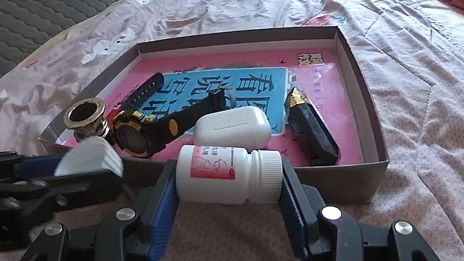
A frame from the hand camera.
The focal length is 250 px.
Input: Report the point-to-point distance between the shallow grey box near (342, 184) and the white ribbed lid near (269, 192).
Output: 6.0 cm.
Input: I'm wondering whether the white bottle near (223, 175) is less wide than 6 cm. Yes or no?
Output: Yes.
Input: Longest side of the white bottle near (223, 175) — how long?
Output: 4.6 cm.
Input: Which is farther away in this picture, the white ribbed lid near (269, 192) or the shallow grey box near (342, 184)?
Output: The shallow grey box.
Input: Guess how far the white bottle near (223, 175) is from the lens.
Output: 10.2 cm.
